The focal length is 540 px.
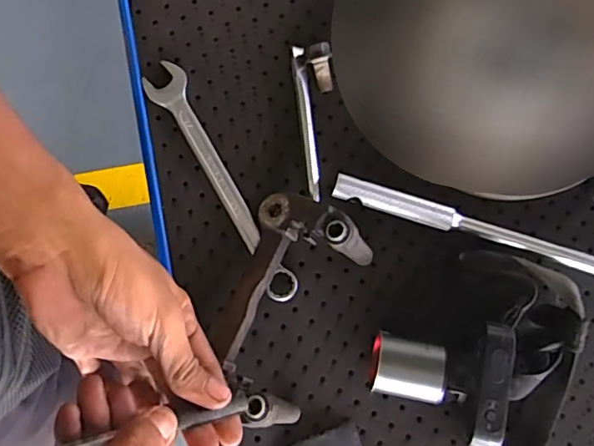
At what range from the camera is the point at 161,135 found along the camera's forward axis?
0.428m

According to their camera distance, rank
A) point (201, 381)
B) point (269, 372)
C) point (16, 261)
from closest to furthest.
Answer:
point (16, 261) → point (201, 381) → point (269, 372)

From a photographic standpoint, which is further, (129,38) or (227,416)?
(129,38)

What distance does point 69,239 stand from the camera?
0.287 meters

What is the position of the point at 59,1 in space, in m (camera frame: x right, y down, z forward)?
(-1.070, -0.999, 2.403)

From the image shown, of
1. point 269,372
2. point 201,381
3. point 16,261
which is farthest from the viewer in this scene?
point 269,372

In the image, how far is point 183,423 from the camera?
1.023 feet

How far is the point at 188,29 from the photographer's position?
0.436 m

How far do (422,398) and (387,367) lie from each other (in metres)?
0.032

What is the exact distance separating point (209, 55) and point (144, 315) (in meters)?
0.235

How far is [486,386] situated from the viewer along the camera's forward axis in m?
0.373

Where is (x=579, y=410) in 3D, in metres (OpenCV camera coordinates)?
(0.226, 0.151, 0.451)

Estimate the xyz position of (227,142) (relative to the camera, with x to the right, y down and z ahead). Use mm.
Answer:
(-56, -65, 434)

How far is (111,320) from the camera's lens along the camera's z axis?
0.964 feet

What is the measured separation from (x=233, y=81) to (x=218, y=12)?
58mm

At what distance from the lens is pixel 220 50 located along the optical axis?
43.9cm

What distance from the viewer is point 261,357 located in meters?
0.420

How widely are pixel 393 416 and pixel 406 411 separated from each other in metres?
0.011

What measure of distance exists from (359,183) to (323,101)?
76 mm

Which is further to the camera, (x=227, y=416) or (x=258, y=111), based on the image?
(x=258, y=111)

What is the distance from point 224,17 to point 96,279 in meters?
0.255

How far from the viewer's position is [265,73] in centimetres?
44.3

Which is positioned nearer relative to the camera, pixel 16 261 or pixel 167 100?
pixel 16 261
